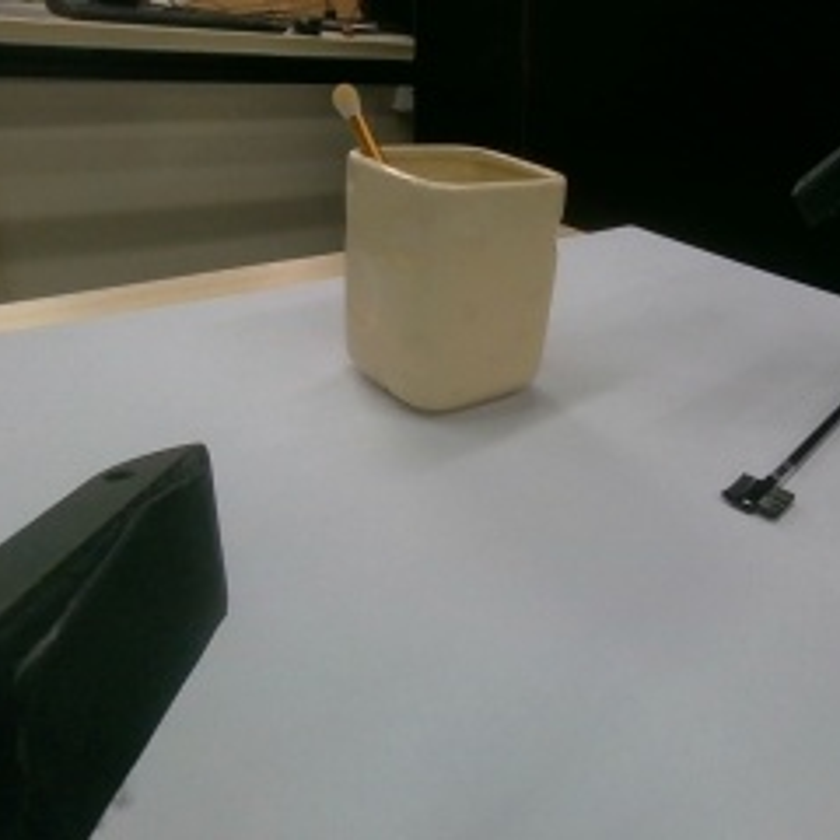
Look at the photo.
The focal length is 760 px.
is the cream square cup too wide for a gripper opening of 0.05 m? Yes.
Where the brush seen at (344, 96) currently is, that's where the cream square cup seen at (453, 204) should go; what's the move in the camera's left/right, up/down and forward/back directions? Left: 0.051 m, up: 0.058 m, forward: 0.030 m.
